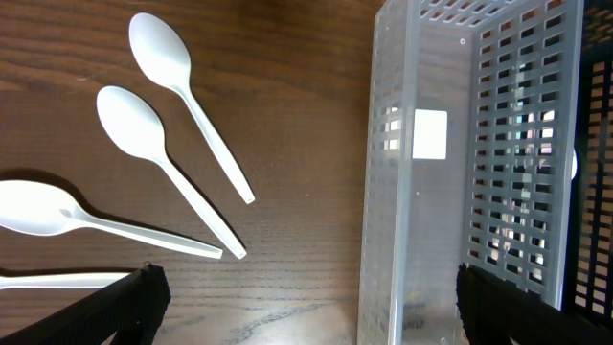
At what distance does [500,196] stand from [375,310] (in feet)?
0.470

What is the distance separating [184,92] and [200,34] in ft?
0.160

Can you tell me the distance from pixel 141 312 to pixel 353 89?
238 millimetres

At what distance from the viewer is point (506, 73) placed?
269 millimetres

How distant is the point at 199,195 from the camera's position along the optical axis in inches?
9.89

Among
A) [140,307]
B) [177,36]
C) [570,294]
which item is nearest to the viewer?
[140,307]

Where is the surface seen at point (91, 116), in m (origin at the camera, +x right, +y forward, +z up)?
(-0.164, 0.233, 0.043)

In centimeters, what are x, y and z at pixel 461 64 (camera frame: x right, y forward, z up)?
(14.5, 29.6, 10.4)

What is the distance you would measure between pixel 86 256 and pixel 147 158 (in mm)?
88

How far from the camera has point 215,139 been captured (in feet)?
0.824

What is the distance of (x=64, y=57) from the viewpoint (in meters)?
0.227

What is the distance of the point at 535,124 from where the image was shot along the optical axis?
0.768 ft

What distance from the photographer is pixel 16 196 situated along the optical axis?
0.216 meters

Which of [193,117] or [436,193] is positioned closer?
[193,117]

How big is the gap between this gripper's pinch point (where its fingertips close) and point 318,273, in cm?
19.1

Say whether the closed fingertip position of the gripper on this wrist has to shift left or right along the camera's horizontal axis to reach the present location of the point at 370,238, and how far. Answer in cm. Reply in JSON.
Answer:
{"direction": "right", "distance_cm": 5.2}

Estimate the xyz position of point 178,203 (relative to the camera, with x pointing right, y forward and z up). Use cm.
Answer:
(-10.5, 24.9, -2.5)

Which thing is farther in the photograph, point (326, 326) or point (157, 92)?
point (326, 326)

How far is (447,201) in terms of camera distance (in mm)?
300

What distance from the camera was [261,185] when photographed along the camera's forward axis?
0.263 m

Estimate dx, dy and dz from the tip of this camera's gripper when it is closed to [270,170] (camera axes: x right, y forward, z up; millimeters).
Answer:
(-32, 168, 36)

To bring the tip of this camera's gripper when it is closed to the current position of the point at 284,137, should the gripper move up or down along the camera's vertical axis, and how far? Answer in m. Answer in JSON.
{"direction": "up", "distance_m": 0.064}

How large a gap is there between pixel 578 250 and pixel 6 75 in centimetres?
51.1

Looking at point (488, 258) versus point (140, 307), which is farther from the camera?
point (488, 258)

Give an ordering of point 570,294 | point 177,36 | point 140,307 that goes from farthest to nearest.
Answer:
point 570,294 → point 177,36 → point 140,307

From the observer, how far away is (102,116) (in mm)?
233

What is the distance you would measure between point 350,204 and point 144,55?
0.678ft
